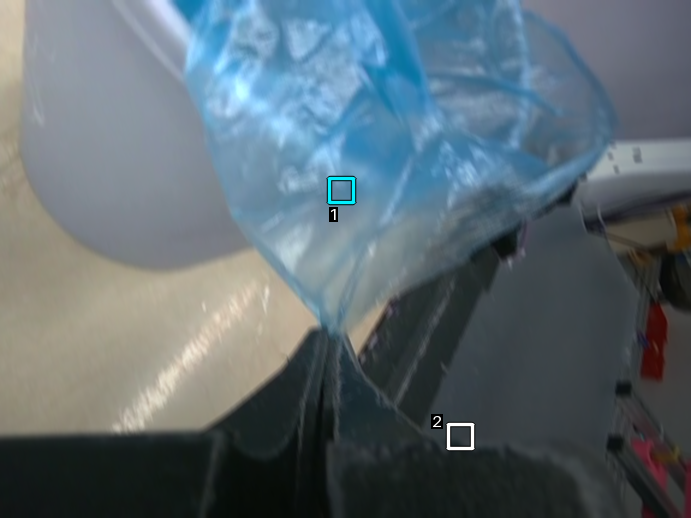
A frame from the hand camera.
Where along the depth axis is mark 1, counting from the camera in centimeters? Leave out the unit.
14
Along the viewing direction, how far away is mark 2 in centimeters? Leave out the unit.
55
